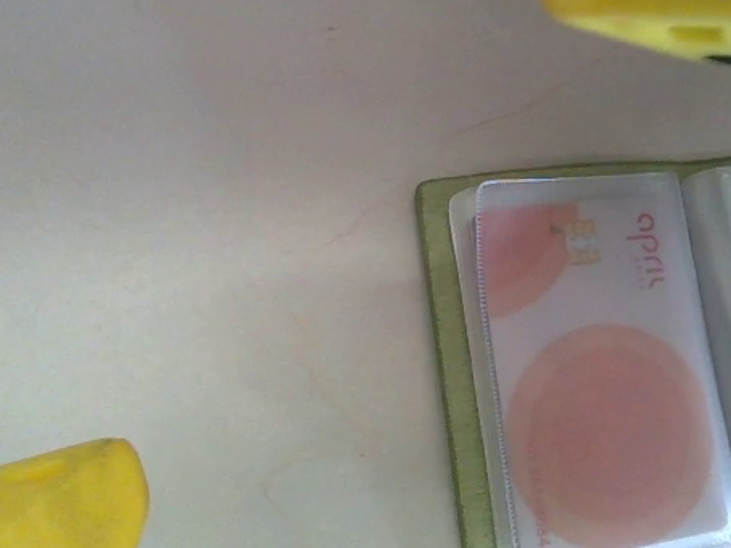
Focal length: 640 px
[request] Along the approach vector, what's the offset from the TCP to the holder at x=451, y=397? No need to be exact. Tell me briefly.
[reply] 5 cm more.
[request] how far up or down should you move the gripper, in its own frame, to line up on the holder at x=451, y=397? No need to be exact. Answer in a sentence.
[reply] Go 3 cm down.
